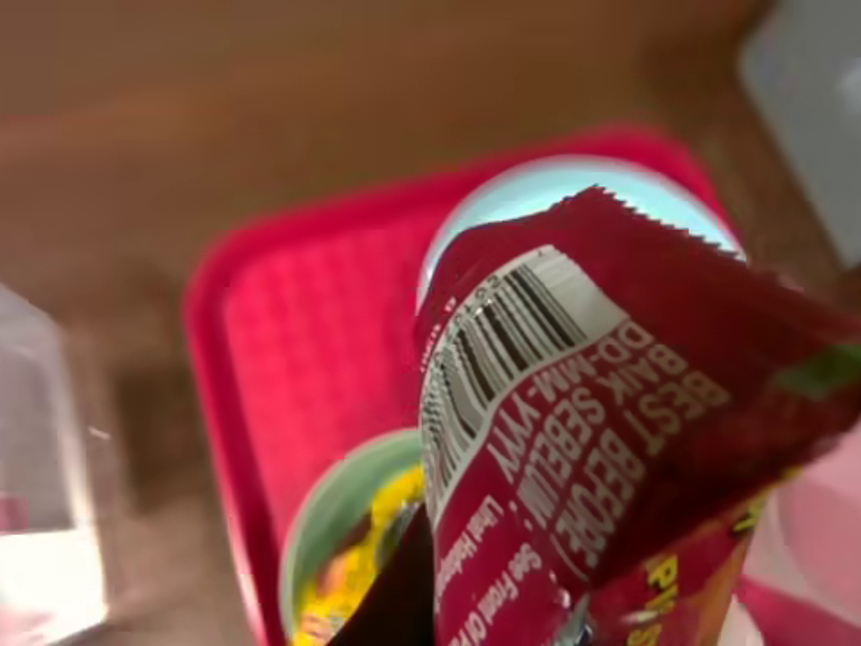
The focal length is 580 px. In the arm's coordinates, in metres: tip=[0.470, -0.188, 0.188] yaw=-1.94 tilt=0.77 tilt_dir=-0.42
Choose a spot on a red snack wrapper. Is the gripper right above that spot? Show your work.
Red snack wrapper: pixel (644, 377)
Where the gripper would land: (454, 530)
Error right in the picture ≈ 0.014 m
Error up in the picture ≈ 0.014 m
Picture right, in the arm's axes = (cos(yaw), sin(yaw)) = (cos(-1.94), sin(-1.94)) = (-0.361, -0.933)
Picture up, in the arm's axes = (-sin(yaw), cos(yaw)) = (0.933, -0.361)
Move = error right × picture right + error up × picture up = 0.014 × (-0.361, -0.933) + 0.014 × (0.933, -0.361) = (0.008, -0.018) m
New position = tip + move = (0.470, -0.188) + (0.008, -0.018) = (0.478, -0.206) m
Distance to move = √(0.008² + (-0.018)²) = 0.01970 m
Lined up (within 0.02 m)? 0.01970 < 0.02, so yes
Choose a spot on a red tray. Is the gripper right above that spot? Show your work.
Red tray: pixel (302, 293)
Where the gripper would land: (454, 530)
Error right in the picture ≈ -0.074 m
Error up in the picture ≈ 0.115 m
Picture right, in the arm's axes = (cos(yaw), sin(yaw)) = (cos(-1.94), sin(-1.94)) = (-0.361, -0.933)
Picture up, in the arm's axes = (-sin(yaw), cos(yaw)) = (0.933, -0.361)
Move = error right × picture right + error up × picture up = -0.074 × (-0.361, -0.933) + 0.115 × (0.933, -0.361) = (0.134, 0.028) m
New position = tip + move = (0.470, -0.188) + (0.134, 0.028) = (0.604, -0.160) m
Distance to move = √(0.134² + 0.028²) = 0.137 m
Lined up (within 0.02 m)? 0.137 ≥ 0.02, so no
